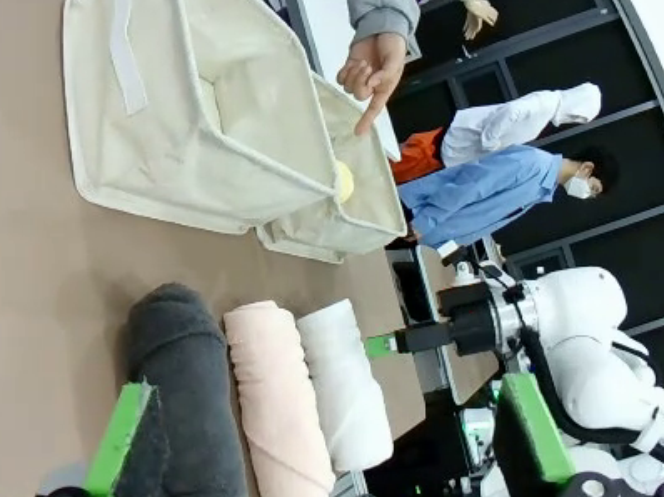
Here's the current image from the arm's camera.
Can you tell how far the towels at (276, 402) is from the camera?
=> 57.7 centimetres.
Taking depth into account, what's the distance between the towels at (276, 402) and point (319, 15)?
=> 116.5 centimetres.
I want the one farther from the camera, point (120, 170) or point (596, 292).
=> Point (596, 292).
